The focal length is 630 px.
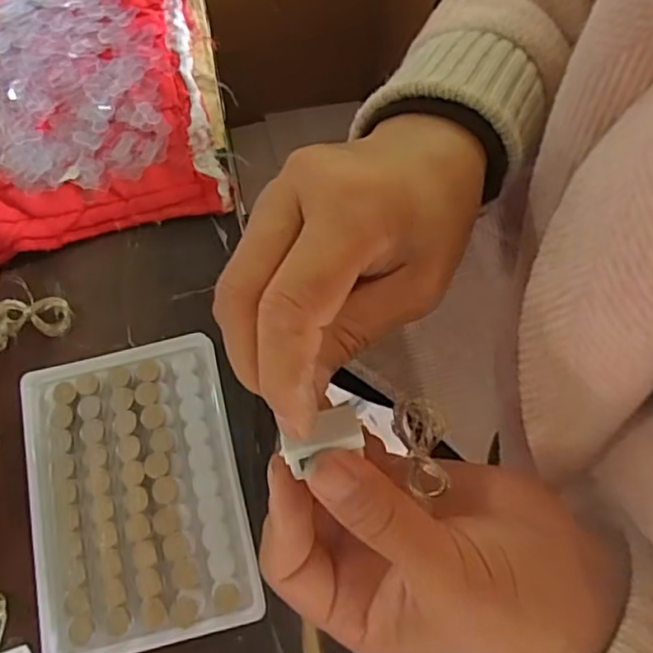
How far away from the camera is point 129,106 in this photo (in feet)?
1.201

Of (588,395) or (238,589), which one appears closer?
(588,395)

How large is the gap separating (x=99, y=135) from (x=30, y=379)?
15.1cm

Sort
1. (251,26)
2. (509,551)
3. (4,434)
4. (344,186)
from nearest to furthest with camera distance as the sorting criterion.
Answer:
(344,186) < (509,551) < (4,434) < (251,26)

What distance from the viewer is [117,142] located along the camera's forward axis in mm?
360

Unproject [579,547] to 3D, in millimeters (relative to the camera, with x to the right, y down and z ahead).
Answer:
(87, 75, 240)

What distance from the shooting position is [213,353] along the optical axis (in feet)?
1.055

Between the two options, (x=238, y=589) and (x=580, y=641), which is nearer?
(x=580, y=641)

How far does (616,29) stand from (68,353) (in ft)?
0.925

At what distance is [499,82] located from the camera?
0.254m

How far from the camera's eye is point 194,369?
0.314m

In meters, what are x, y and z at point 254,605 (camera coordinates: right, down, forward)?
(-0.033, 0.119, 0.286)

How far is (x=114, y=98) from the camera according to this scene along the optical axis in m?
0.365

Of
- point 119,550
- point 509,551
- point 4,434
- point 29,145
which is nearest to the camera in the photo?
point 509,551

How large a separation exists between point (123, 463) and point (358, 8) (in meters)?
0.926

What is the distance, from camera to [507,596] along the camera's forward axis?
213mm

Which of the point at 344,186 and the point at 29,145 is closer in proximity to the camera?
the point at 344,186

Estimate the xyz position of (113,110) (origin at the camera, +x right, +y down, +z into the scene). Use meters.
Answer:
(-0.131, -0.133, 0.364)

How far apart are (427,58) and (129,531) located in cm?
24.8

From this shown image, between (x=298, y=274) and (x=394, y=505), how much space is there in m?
0.082

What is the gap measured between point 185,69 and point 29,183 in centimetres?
11.9

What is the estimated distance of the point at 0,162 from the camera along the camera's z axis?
1.149 ft

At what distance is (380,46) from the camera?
1092 millimetres
